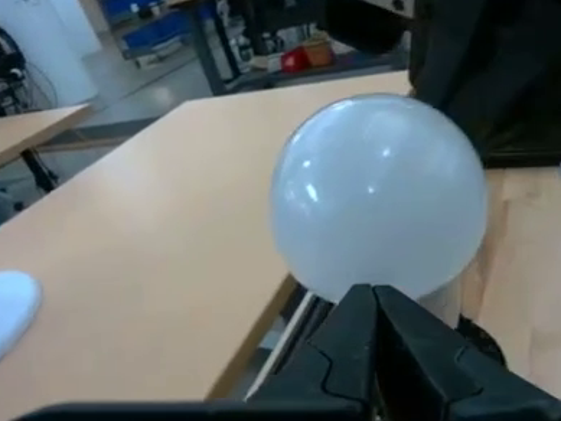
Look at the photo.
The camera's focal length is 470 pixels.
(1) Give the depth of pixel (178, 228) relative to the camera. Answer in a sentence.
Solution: Seen from the camera, pixel (178, 228) lies at a depth of 0.741 metres.
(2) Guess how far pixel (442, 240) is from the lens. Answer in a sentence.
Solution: The depth of pixel (442, 240) is 0.112 metres.
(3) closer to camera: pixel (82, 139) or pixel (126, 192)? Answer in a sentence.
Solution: Of pixel (82, 139) and pixel (126, 192), the shallower in depth is pixel (126, 192).
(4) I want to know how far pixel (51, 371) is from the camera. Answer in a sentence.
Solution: The z-distance from the camera to pixel (51, 371) is 0.540 metres.
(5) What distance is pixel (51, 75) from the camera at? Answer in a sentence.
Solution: The estimated depth of pixel (51, 75) from the camera is 4.489 metres.
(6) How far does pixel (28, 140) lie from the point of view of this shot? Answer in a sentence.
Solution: From the lens, pixel (28, 140) is about 1.387 metres away.
